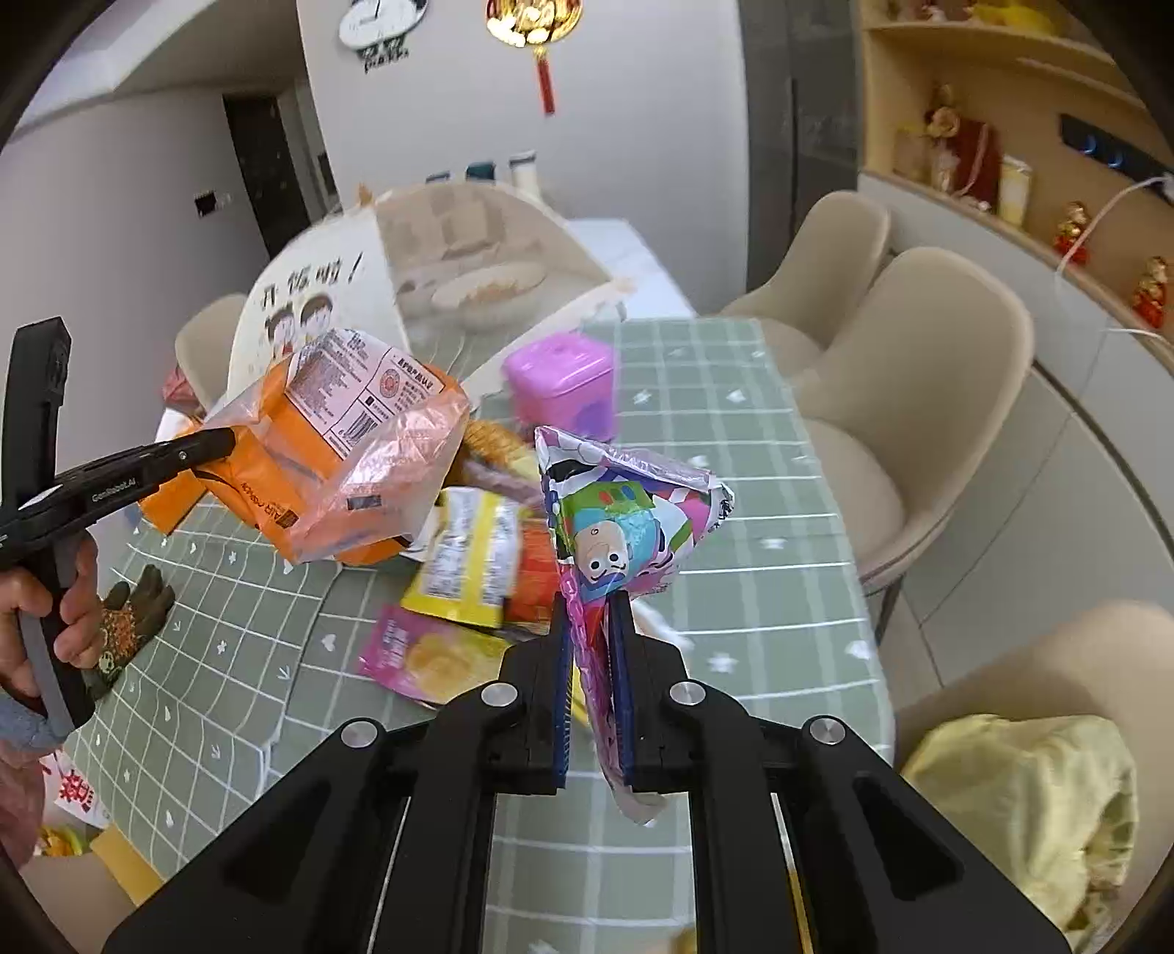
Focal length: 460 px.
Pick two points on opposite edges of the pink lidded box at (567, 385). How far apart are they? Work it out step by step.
Physical size ≈ 9.1 cm
Endpoints: (507, 385), (614, 386)
Apparent size = √((614 - 507)² + (386 - 385)²) = 107 px
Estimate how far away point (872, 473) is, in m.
0.80
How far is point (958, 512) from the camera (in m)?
0.78
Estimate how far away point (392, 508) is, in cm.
19.3
